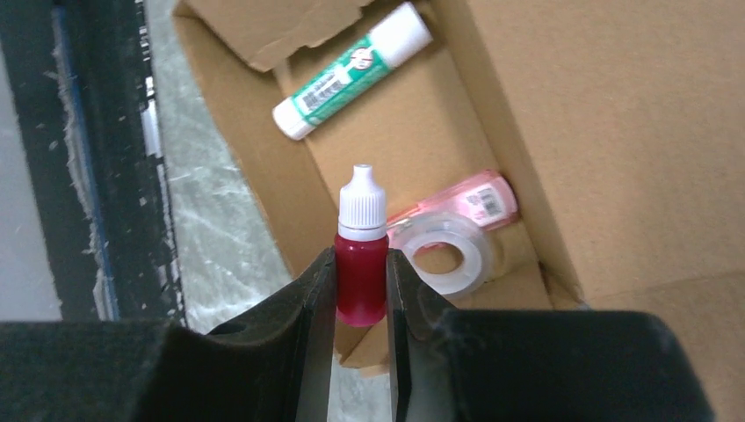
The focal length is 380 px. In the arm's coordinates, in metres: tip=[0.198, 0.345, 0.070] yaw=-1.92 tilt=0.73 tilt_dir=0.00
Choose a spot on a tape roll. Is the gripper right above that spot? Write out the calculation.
Tape roll: at (425, 229)
Going straight down, the gripper lands at: (364, 257)
Offset right in the image ~ 0.017 m
Offset up in the image ~ 0.004 m
Image right, in the arm's axes = (cos(yaw), sin(yaw)) = (cos(-1.92), sin(-1.92)) = (-0.342, -0.940)
Image up, in the arm's axes = (-sin(yaw), cos(yaw)) = (0.940, -0.342)
Move = offset right * image right + offset up * image up = 0.017 * (-0.342, -0.940) + 0.004 * (0.940, -0.342) = (-0.002, -0.017) m
Target = tip + move = (0.198, 0.345) + (-0.002, -0.017) = (0.196, 0.328) m
Distance to move = sqrt((-0.002)**2 + (-0.017)**2) = 0.017 m
Lined up (within 0.02 m)? 0.017 < 0.02, so yes
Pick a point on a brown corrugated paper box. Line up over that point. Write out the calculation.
Brown corrugated paper box: at (578, 91)
Going straight down, the gripper lands at: (364, 257)
Offset right in the image ~ 0.071 m
Offset up in the image ~ 0.060 m
Image right, in the arm's axes = (cos(yaw), sin(yaw)) = (cos(-1.92), sin(-1.92)) = (-0.342, -0.940)
Image up, in the arm's axes = (-sin(yaw), cos(yaw)) = (0.940, -0.342)
Move = offset right * image right + offset up * image up = 0.071 * (-0.342, -0.940) + 0.060 * (0.940, -0.342) = (0.032, -0.087) m
Target = tip + move = (0.198, 0.345) + (0.032, -0.087) = (0.230, 0.258) m
Distance to move = sqrt(0.032**2 + (-0.087)**2) = 0.093 m
Lined up to begin with (within 0.02 m)? 0.093 >= 0.02, so no
